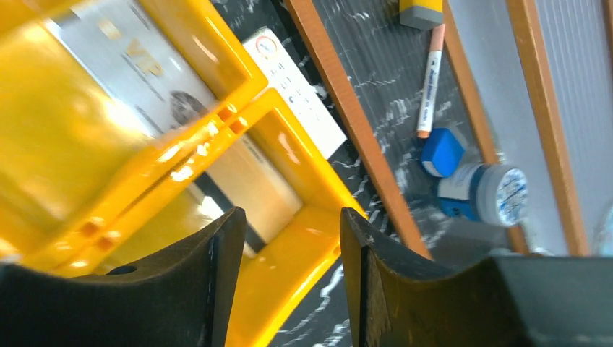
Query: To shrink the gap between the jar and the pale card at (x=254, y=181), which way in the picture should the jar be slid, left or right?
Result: Left
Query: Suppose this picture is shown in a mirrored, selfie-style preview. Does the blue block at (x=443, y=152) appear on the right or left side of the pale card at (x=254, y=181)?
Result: Left
